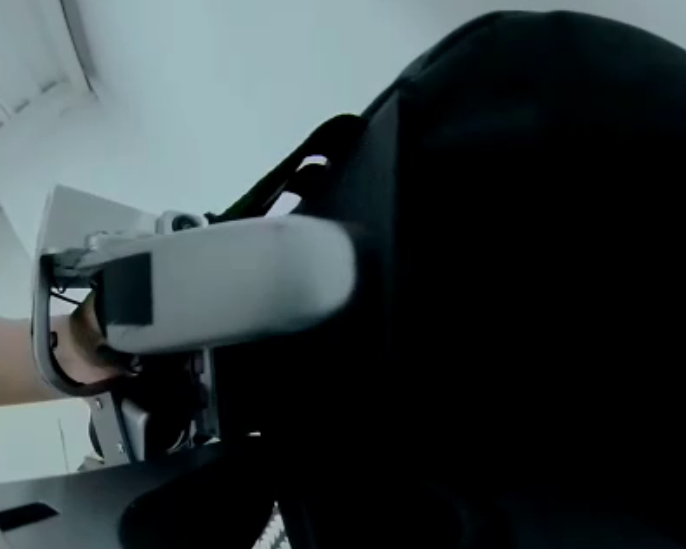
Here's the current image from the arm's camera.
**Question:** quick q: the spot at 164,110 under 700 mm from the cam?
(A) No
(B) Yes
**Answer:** A

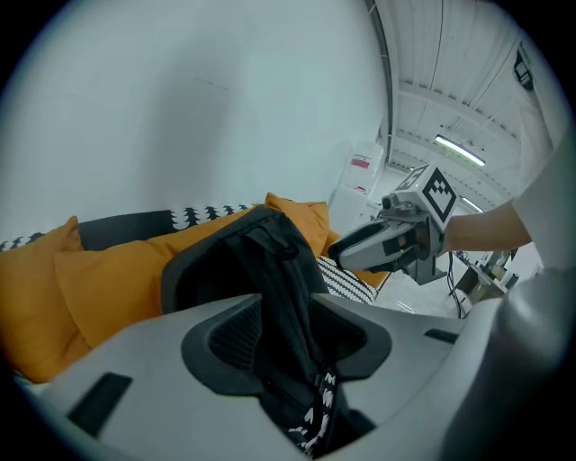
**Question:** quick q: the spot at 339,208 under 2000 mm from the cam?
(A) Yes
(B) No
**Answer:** A

